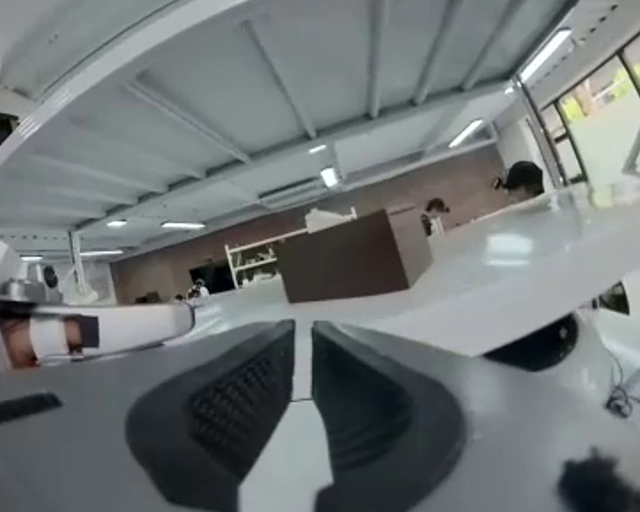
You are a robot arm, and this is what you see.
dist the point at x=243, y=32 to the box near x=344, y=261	15 inches
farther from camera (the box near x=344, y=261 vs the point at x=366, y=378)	the box near x=344, y=261
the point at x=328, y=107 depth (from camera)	25 inches
